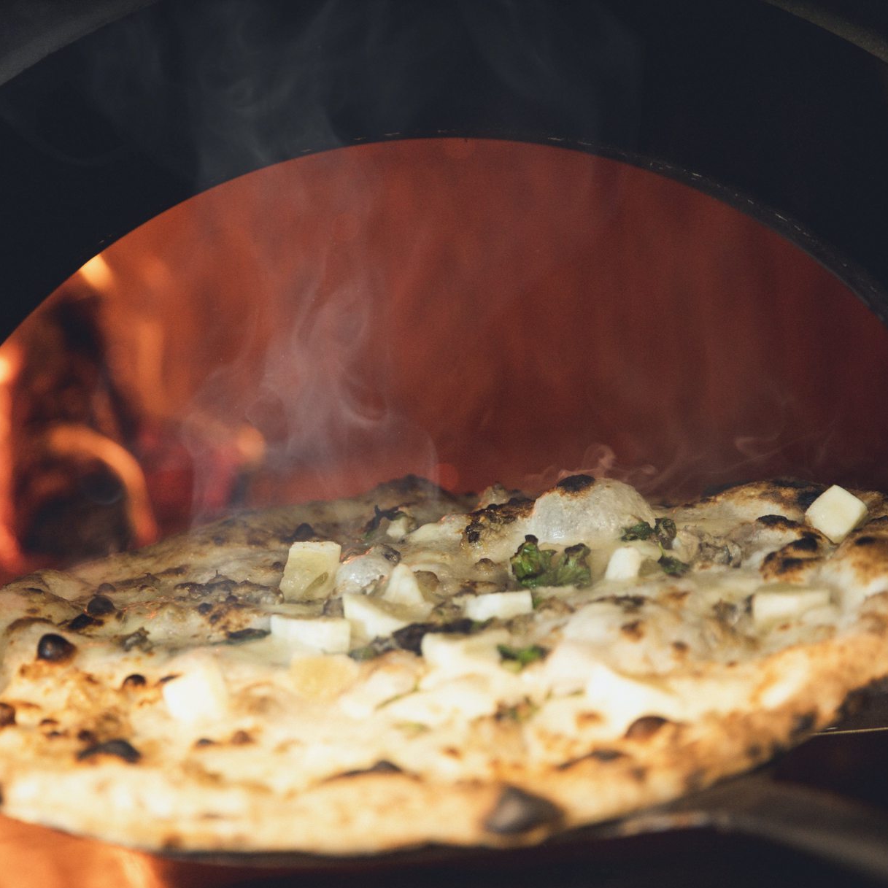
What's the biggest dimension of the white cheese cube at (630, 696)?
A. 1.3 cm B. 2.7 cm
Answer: B
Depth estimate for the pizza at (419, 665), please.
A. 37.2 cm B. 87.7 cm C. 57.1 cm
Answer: A
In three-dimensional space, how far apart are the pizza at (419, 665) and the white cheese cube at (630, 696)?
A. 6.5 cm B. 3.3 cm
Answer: A
